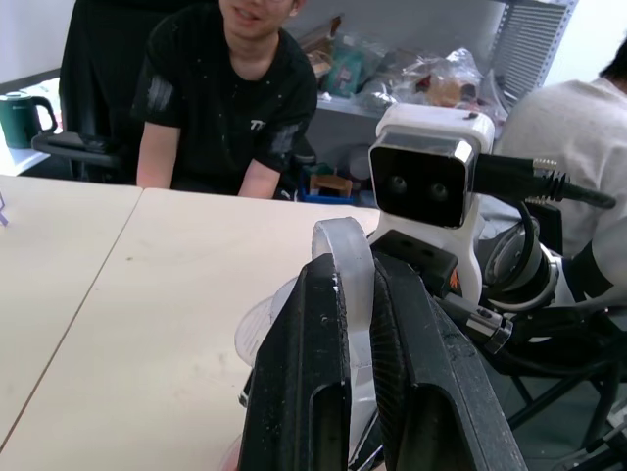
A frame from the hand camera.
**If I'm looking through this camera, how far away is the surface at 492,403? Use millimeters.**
60 mm

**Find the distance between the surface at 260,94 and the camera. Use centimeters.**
83.5 cm

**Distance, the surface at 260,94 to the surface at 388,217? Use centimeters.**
73.9 cm

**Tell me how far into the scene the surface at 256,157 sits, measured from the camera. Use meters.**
0.877 m

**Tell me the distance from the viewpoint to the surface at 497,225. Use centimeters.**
24.3 cm

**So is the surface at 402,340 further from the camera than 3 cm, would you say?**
Yes

